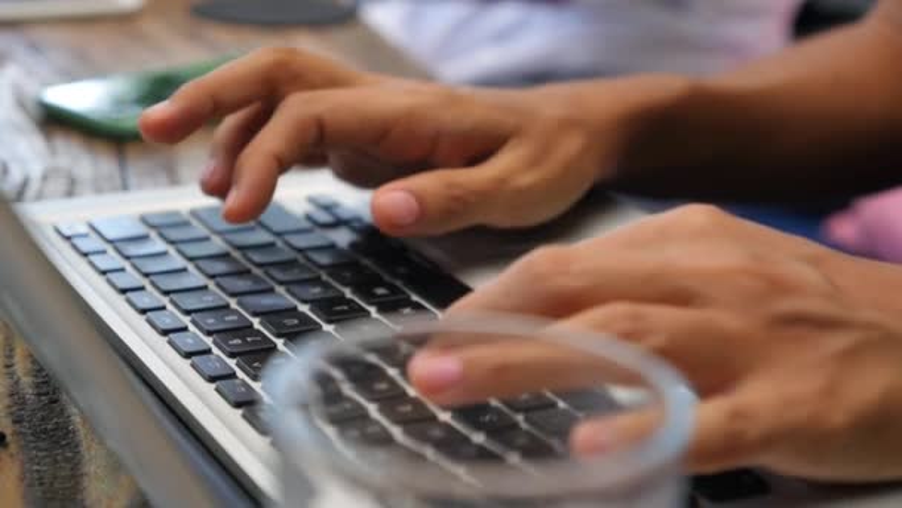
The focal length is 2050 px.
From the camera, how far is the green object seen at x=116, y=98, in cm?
It's about 90.2 centimetres away.
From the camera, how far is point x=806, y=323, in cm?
It's about 58.1 centimetres away.
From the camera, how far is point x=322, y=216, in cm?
It's about 74.9 centimetres away.
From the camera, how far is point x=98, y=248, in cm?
It's about 69.8 centimetres away.
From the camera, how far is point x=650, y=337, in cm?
It's about 55.2 centimetres away.
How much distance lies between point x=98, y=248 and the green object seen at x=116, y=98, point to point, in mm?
Close to 217 millimetres.
